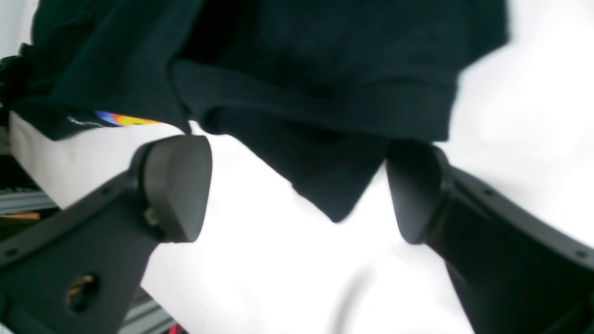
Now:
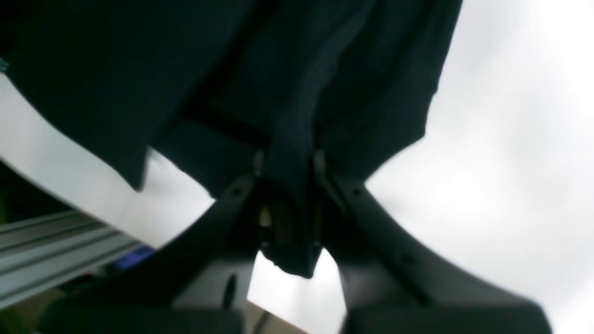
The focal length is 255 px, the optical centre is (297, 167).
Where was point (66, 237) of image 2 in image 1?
[133, 304]
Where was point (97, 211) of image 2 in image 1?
[149, 285]
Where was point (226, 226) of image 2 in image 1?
on the gripper
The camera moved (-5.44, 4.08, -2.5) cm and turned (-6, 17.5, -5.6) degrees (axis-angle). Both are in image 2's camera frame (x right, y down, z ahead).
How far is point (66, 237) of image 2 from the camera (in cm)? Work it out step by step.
Match in image 1: (133, 304)
Lens distortion: small
Without the rotation = (133, 304) rotated by (6, -17.5, 5.6) degrees = (-11, 283)
Parallax in x = -11 - 66 = -77 px
Pixels from centre = -11 - 297 = -308 px
Depth = (focal length * move right - pixels from centre * move ahead) / parallax = (255 * (-5.44) - (-308) * (-2.5)) / (-77) = (-1387.2 - 770) / (-77) = -2157.2 / (-77) = 28.0 cm
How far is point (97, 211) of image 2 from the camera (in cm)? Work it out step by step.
Match in image 1: (149, 285)
Lens distortion: small
Without the rotation = (149, 285) rotated by (6, -17.5, 5.6) degrees = (15, 259)
Parallax in x = 15 - 97 = -82 px
Pixels from centre = 15 - 297 = -282 px
Depth = (focal length * move right - pixels from centre * move ahead) / parallax = (255 * (-5.44) - (-282) * (-2.5)) / (-82) = (-1387.2 - 705) / (-82) = -2092.2 / (-82) = 25.5 cm
